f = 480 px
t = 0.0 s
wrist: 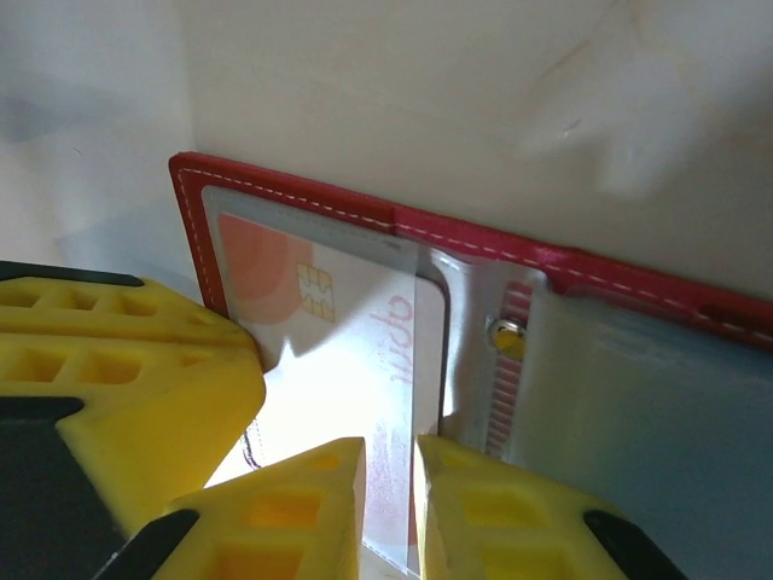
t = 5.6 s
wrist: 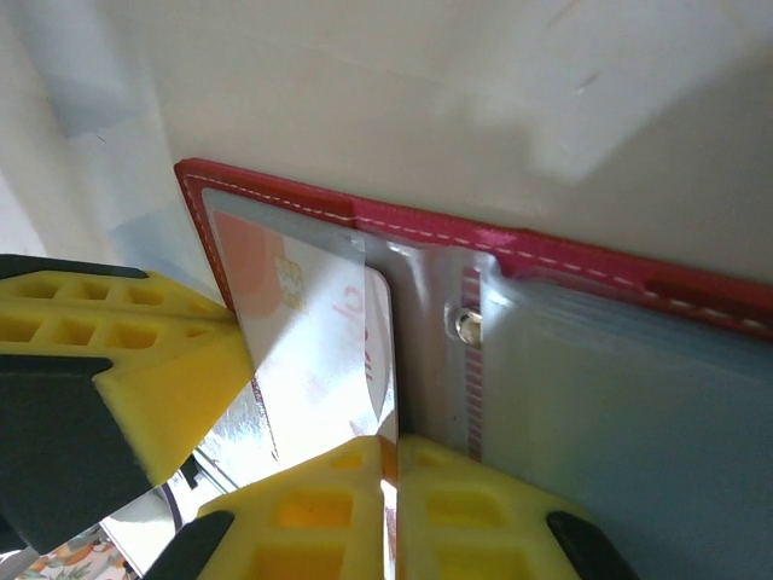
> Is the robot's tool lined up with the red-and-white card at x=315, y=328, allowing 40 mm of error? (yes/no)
Yes.
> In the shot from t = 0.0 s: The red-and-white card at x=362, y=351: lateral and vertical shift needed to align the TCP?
Left by 6 mm and up by 21 mm.
